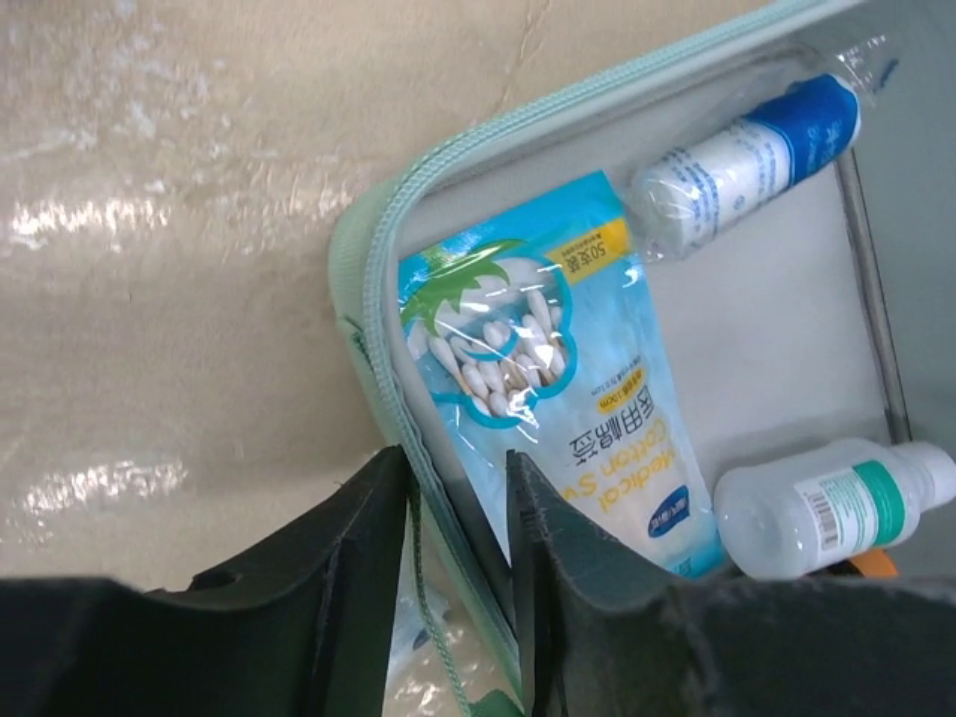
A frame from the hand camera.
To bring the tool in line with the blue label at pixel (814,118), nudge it right.
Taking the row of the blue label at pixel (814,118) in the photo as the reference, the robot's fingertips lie below it.
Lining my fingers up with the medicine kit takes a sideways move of 7.5 centimetres to the right.
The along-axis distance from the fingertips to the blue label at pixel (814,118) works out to 11.1 centimetres.
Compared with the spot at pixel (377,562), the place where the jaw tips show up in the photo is higher.
